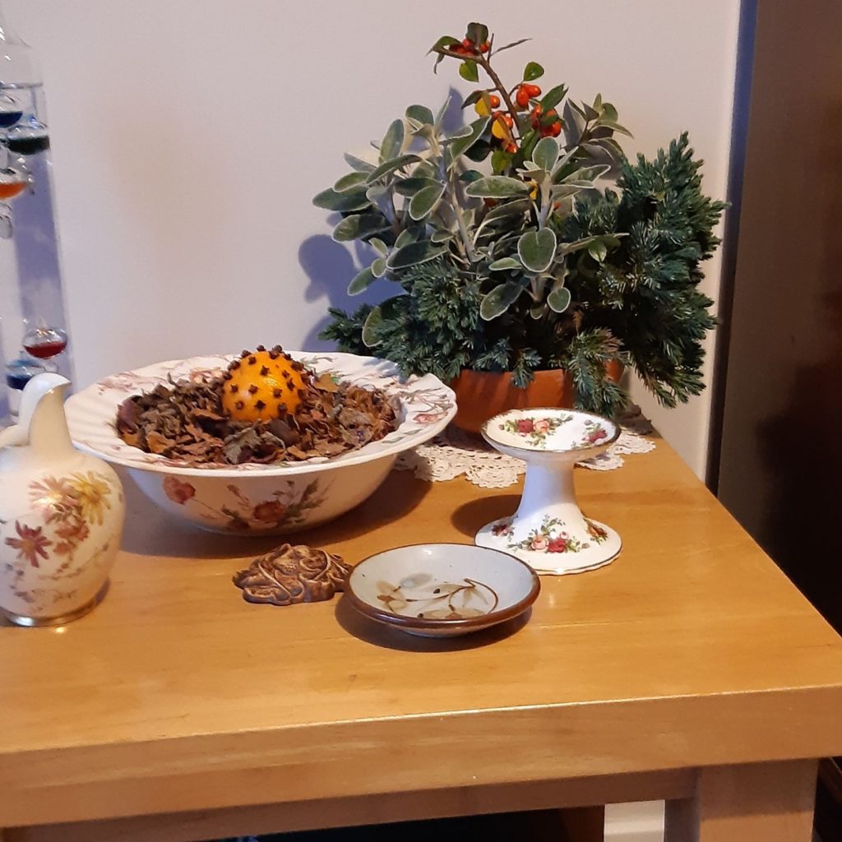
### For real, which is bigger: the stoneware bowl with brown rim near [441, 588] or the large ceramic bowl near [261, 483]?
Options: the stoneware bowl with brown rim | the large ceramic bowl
the large ceramic bowl

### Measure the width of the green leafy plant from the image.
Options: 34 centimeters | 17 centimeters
34 centimeters

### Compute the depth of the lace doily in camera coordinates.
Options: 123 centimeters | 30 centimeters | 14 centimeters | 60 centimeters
123 centimeters

